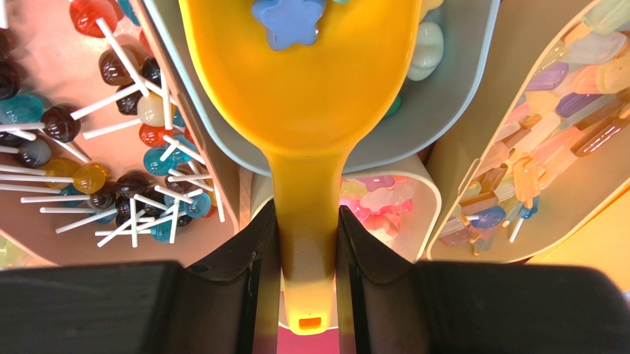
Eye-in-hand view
- Quick one: depth of point (284, 89)? In centimeters, please. No need to be exact.
- around 9 centimetres
- Between point (260, 330) and the beige tray near (473, 140), how much farther out is the latter? In centimeters, please. No need to be exact.
- around 6 centimetres
- I want to know how far the scoop near (303, 96) is from the camera. In centimeters, please. No need to be exact.
- around 9 centimetres
- Nearer to camera: point (387, 160), or point (502, 258)?
- point (387, 160)
- What's farther from the viewpoint: point (400, 102) or point (361, 112)?
- point (400, 102)
- How far away does point (41, 221) sit from the point where this was shot? In centimeters, please. No need to be exact.
- around 16 centimetres
- What is the direct line distance between the scoop near (303, 96) and the beige tray near (473, 140)? In centimeters, please. No need to be exact.
- around 10 centimetres
